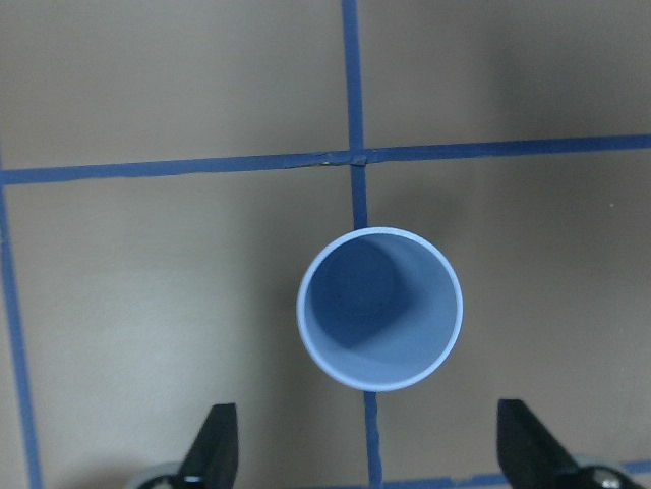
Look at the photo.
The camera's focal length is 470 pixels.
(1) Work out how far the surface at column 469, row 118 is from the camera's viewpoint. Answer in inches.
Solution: 12.8
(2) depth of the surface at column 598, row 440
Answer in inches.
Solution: 13.4
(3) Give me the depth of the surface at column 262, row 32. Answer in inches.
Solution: 12.4
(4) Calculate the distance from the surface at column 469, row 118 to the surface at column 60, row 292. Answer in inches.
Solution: 12.0
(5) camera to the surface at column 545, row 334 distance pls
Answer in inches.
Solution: 13.2
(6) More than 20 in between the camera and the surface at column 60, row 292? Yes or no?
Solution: no
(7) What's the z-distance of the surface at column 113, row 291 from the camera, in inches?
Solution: 12.8
